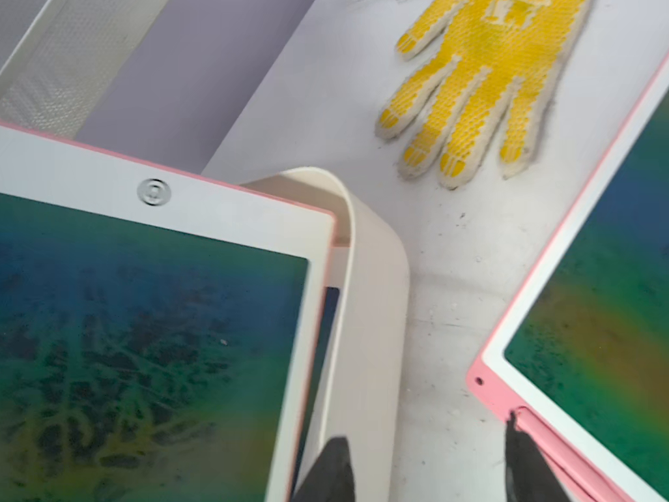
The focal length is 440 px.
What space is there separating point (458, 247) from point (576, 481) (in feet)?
0.430

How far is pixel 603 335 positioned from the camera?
0.201m

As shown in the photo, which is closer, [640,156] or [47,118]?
[640,156]

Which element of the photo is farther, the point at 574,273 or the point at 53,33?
the point at 53,33

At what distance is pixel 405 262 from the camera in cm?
27.7

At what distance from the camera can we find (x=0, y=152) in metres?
0.222

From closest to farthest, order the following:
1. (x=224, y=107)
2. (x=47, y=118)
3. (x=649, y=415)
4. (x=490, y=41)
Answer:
(x=649, y=415)
(x=490, y=41)
(x=47, y=118)
(x=224, y=107)

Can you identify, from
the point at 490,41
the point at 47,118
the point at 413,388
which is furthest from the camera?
the point at 47,118

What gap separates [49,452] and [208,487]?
67 millimetres

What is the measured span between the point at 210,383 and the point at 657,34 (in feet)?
1.009

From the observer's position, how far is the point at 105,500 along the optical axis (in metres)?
0.226

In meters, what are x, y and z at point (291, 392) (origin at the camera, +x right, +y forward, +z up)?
(-0.019, 0.247, -0.068)

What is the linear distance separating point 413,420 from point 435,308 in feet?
0.199

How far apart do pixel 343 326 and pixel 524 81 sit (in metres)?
0.189

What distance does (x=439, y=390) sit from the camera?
0.254m

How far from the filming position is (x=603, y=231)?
213mm

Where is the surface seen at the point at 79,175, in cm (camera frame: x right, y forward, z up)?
(-11.4, 22.9, 3.4)

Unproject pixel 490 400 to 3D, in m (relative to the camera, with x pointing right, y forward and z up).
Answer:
(0.085, 0.230, -0.074)

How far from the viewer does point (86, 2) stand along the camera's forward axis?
0.290m

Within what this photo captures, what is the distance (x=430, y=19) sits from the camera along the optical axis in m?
0.332

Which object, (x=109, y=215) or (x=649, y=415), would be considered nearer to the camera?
(x=649, y=415)

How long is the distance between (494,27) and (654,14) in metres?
0.104

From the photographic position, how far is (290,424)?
0.245 m
